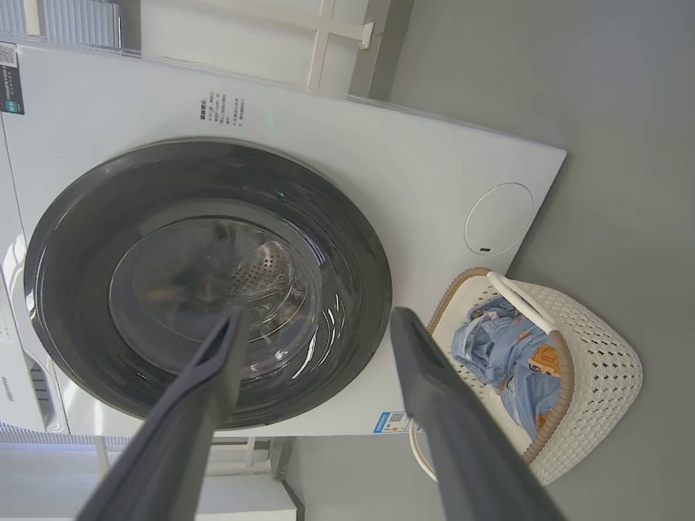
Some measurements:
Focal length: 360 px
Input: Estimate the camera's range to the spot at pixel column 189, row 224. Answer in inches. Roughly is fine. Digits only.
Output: 16
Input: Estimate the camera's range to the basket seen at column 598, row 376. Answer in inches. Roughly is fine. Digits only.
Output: 14
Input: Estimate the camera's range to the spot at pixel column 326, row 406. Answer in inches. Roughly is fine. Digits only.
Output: 24
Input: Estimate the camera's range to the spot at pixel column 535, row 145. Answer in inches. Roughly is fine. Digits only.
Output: 18
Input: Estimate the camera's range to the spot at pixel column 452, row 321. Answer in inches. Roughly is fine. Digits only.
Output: 21
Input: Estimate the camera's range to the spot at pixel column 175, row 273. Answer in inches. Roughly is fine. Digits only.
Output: 18
